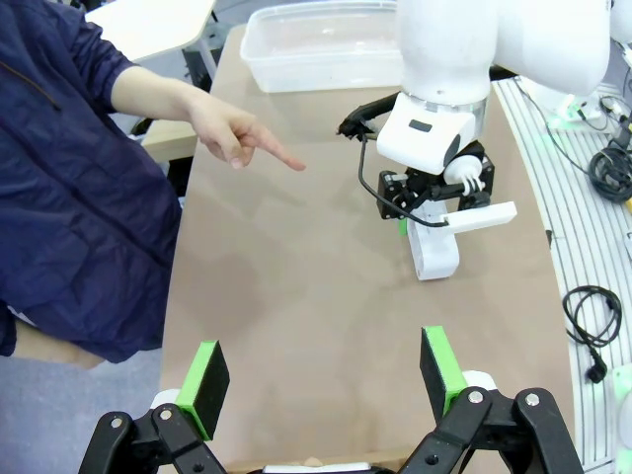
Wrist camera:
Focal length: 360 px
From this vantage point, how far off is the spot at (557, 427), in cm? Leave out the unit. 7.3
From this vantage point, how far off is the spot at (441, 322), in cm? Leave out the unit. 46.2
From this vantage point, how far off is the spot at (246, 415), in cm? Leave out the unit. 43.3
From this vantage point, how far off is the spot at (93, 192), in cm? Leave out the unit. 44.8
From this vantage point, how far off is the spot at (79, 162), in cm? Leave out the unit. 41.9
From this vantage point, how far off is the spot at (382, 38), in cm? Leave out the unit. 70.7
